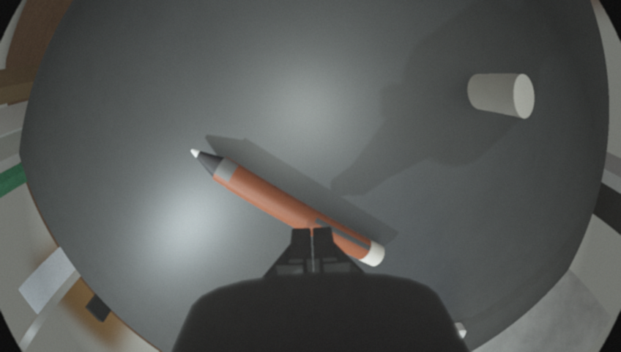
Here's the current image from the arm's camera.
Query: ok so point x=517, y=207 and the cylinder seen at x=502, y=94, which one is further away from the camera in this shot
Return JSON.
Result: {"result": "point x=517, y=207"}
Query: What's the depth to the marker seen at x=286, y=206 (cm)? Return JSON.
Result: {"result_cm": 12.0}
Query: Could you work out the distance between the marker seen at x=286, y=206 and the cylinder seen at x=502, y=94 (cm)? Return JSON.
Result: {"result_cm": 14.4}
Query: What's the camera depth reading for point x=270, y=100 (cm)? Return JSON.
Result: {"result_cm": 11.3}
Query: If you measured from the camera, would point x=75, y=208 or point x=294, y=115 be closer? Return JSON.
Result: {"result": "point x=294, y=115"}
Query: camera to point x=370, y=139 distance pls
(in cm) Return JSON.
Result: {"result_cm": 12.1}
Query: Judging from the image, how far is point x=270, y=100 from point x=517, y=207 (cm)? Return JSON.
Result: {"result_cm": 25.7}
Query: distance camera point x=395, y=144
(in cm) Return JSON.
Result: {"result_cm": 12.3}
